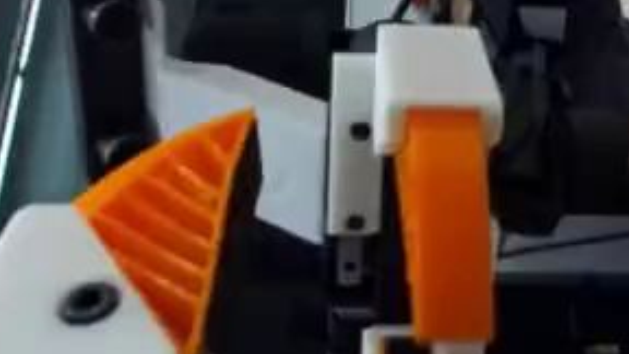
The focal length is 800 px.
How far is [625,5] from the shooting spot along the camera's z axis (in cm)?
53.0

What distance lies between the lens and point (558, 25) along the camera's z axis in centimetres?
243.7

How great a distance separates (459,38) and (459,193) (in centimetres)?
7.2

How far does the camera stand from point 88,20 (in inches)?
12.98

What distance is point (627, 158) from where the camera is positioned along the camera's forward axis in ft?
1.36

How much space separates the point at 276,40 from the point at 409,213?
9.554 ft

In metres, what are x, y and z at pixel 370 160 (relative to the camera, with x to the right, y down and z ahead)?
(0.021, -0.006, 0.294)

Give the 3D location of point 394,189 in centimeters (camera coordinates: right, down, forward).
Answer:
(2.9, 0.4, 29.3)

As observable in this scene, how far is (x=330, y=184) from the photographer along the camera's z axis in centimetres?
30.1

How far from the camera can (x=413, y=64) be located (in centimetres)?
24.1

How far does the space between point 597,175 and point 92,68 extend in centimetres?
25.6

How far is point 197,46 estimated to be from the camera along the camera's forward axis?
3103 mm

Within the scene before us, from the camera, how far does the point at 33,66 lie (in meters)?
3.10

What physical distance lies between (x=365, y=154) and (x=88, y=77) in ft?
0.42

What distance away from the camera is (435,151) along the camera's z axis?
8.32 inches

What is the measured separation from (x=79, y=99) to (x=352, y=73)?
5.22 inches

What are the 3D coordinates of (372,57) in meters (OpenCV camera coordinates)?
(0.020, -0.042, 0.277)
